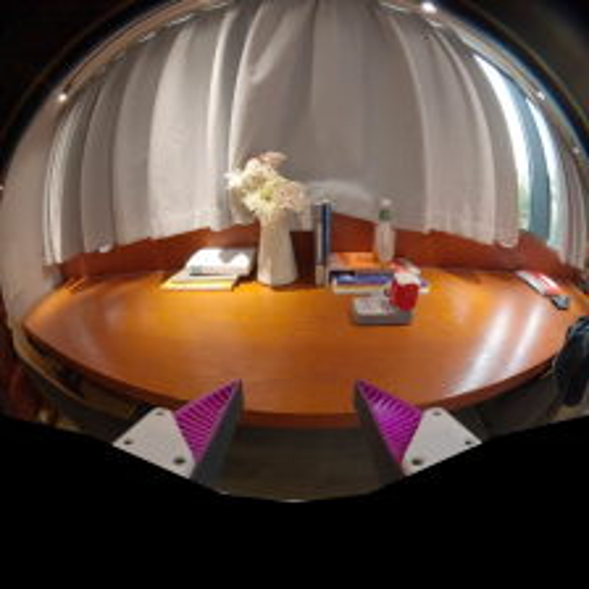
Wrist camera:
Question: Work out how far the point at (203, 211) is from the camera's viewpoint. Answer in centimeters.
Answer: ~74.1 centimeters.

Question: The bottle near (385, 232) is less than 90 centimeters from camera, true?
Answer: Yes.

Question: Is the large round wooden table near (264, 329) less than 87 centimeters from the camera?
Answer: Yes.

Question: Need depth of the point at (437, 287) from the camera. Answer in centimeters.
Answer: ~63.2 centimeters.

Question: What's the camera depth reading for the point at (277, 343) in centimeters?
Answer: ~44.5 centimeters.

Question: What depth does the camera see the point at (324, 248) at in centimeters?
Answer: ~62.2 centimeters.

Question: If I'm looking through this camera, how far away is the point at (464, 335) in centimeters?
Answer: ~41.1 centimeters.

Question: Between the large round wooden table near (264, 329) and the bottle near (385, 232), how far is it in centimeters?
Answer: ~43.0 centimeters.

